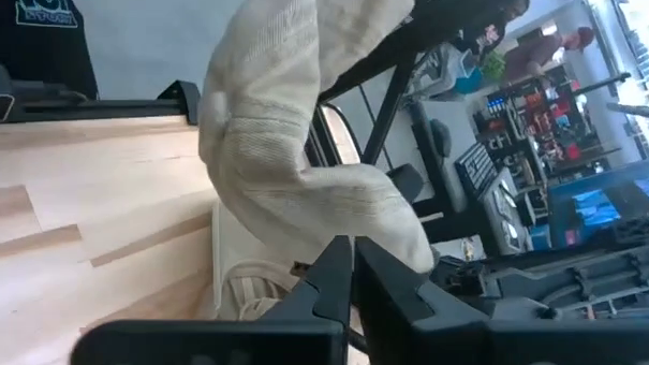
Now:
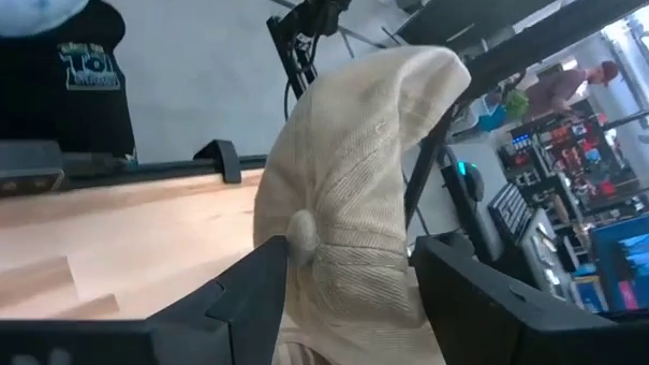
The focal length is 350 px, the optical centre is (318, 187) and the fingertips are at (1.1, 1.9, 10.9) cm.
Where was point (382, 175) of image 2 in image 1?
[293, 63]
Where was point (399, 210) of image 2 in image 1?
[309, 97]
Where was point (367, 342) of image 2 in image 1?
[275, 206]
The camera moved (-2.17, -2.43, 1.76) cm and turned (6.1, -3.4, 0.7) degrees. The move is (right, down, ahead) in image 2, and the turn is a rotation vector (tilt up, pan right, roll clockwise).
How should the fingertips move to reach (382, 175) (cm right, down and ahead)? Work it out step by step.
Match in image 1: (293, 63)
Lens distortion: small
With the camera's turn undone = (293, 63) rotated by (-6.1, 3.4, -0.7) degrees = (313, 104)
Disparity in y = 104 - 175 = -71 px
Pixels from centre = 104 - 187 = -83 px
Depth = (focal length * move down - pixels from centre * move ahead) / disparity = (350 * (-2.43) - (-83) * 1.76) / (-71) = (-850.5 - (-146.08)) / (-71) = -704.42 / (-71) = 9.9 cm
Right of the camera = (x - centre x) * depth / focal length = (382 - 318) * 9.9 / 350 = 1.8 cm
Down from the camera = (y - centre y) * depth / focal length = (175 - 187) * 9.9 / 350 = -0.3 cm
From the fingertips = (right, down, depth) - fingertips = (1.8, -0.3, 9.9) - (1.1, 1.9, 10.9) = (0.7, -2.2, -1.0) cm
Between the fingers? no
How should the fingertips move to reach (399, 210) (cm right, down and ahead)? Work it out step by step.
Match in image 1: (309, 97)
Lens distortion: small
With the camera's turn undone = (309, 97) rotated by (-6.1, 3.4, -0.7) degrees = (329, 136)
Disparity in y = 136 - 210 = -74 px
Pixels from centre = 136 - 187 = -51 px
Depth = (focal length * move down - pixels from centre * move ahead) / disparity = (350 * (-2.43) - (-51) * 1.76) / (-74) = (-850.5 - (-89.76)) / (-74) = -760.74 / (-74) = 10.3 cm
Right of the camera = (x - centre x) * depth / focal length = (399 - 318) * 10.3 / 350 = 2.4 cm
Down from the camera = (y - centre y) * depth / focal length = (210 - 187) * 10.3 / 350 = 0.7 cm
From the fingertips = (right, down, depth) - fingertips = (2.4, 0.7, 10.3) - (1.1, 1.9, 10.9) = (1.3, -1.2, -0.6) cm
Between the fingers? maybe
